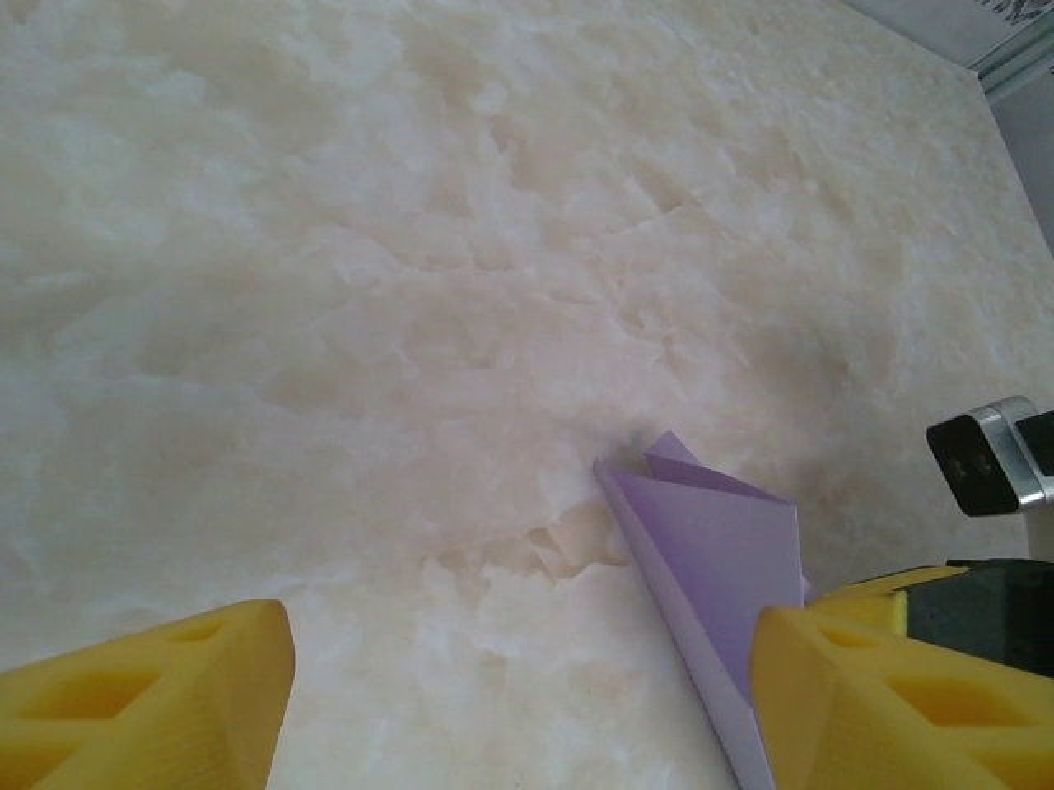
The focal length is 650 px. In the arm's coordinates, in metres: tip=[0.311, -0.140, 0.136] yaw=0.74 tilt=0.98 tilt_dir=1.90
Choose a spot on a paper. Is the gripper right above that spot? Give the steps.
Paper: pixel (712, 539)
Where the gripper would land: (308, 658)
Gap right in the picture ≈ 0.114 m
Gap up in the picture ≈ 0.038 m
Picture right, in the arm's axes = (cos(yaw), sin(yaw)) = (cos(0.74), sin(0.74)) = (0.738, 0.674)
Picture up, in the arm's axes = (-sin(yaw), cos(yaw)) = (-0.674, 0.738)
Move = gap right × picture right + gap up × picture up = 0.114 × (0.738, 0.674) + 0.038 × (-0.674, 0.738) = (0.059, 0.105) m
New position = tip + move = (0.311, -0.140) + (0.059, 0.105) = (0.370, -0.035) m
Distance to move = √(0.059² + 0.105²) = 0.120 m
Lined up (within 0.02 m)? 0.120 ≥ 0.02, so no
